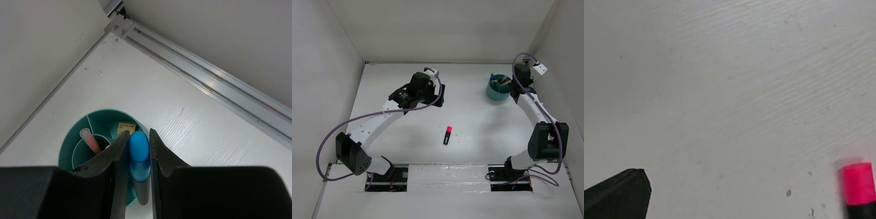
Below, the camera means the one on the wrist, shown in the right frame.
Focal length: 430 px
Prompt: Pixel x=730, y=91 or pixel x=631, y=204: which one is farther away from the camera?
Response: Pixel x=730, y=91.

Prompt: Estimate the real-world distance between pixel x=775, y=115 and pixel x=631, y=204.
Response: 23 cm.

Prompt: distance camera pixel x=775, y=115
Response: 35 cm.

Prompt: So how far away from us is pixel x=601, y=42 in this picture?
Response: 35 cm.

Prompt: Guess how far pixel x=663, y=3 is from the lens.
Response: 35 cm.

Prompt: Could you tell me how far apart pixel x=730, y=91 and pixel x=663, y=3 really are?
Response: 9 cm.

Prompt: Compute the depth of pixel x=866, y=30 in camera coordinates.
Response: 36 cm.

Prompt: How far does the camera sit from pixel x=790, y=181?
Response: 35 cm.

